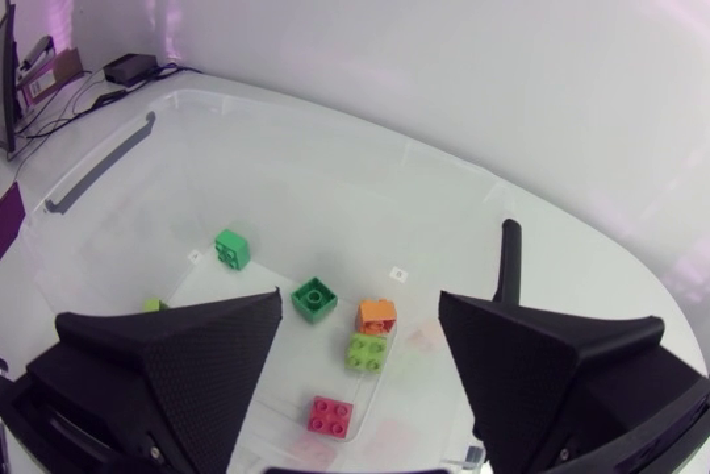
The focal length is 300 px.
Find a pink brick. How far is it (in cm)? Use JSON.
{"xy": [330, 415], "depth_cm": 20.0}
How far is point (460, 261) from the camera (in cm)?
18.8
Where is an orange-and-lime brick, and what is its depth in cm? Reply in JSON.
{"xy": [375, 328], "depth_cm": 25.8}
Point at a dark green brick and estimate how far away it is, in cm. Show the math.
Position in the image: (313, 299)
Endpoints: (300, 313), (327, 286)
Apparent size = √((327 - 300)² + (313 - 286)²) = 38 px
True size ≈ 3.6 cm
Distance from the camera = focal length · true size / apparent size = 300 · 3.6 / 38 = 28.4 cm
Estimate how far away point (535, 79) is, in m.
0.352
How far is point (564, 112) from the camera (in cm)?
35.8
